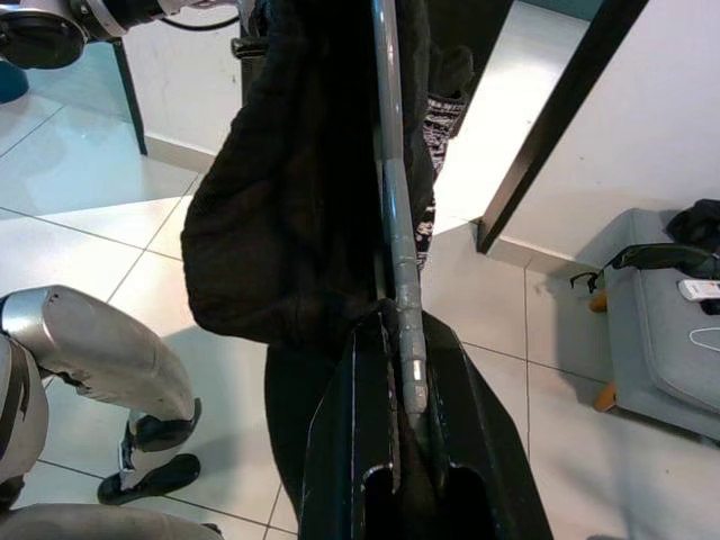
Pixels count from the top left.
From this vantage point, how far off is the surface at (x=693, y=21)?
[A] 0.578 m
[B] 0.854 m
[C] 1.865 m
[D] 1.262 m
B
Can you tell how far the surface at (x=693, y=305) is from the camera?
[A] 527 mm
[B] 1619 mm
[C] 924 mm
C
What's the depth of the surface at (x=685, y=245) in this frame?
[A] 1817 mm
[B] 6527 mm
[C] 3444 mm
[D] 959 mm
D
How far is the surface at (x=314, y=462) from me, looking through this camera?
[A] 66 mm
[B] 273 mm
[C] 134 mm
A
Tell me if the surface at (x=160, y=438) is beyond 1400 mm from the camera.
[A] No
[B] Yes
A
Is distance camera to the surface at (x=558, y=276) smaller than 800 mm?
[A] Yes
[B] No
B
